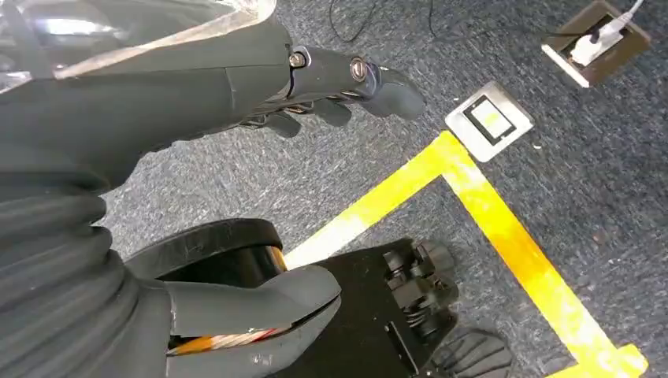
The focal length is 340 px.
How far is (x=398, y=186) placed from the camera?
71.4cm

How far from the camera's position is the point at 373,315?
232 millimetres

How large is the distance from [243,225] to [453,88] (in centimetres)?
60.6

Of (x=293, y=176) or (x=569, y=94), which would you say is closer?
(x=569, y=94)

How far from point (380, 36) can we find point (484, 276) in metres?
0.552

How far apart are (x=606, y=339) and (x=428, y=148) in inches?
17.83

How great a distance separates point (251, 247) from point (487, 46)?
663 millimetres

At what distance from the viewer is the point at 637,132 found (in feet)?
1.882

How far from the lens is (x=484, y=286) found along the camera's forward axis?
641 mm

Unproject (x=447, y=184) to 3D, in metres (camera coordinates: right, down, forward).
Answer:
(0.210, -0.021, 0.678)

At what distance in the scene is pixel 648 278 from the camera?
21.85 inches

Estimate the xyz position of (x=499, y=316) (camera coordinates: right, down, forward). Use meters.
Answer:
(0.291, 0.226, 0.628)

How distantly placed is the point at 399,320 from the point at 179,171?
0.854m

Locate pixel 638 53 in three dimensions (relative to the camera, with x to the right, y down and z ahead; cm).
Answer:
(51.1, -24.5, 58.1)

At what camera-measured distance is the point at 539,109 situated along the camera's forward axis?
630mm

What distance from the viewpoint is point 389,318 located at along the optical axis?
240 mm

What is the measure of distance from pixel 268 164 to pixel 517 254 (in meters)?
0.577

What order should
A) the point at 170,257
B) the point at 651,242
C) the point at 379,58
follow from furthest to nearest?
1. the point at 379,58
2. the point at 651,242
3. the point at 170,257

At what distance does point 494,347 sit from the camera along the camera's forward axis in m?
0.620

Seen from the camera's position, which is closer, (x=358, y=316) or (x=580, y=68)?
(x=358, y=316)

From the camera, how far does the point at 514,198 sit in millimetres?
633

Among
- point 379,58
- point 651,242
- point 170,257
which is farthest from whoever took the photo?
point 379,58

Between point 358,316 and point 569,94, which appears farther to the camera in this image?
point 569,94
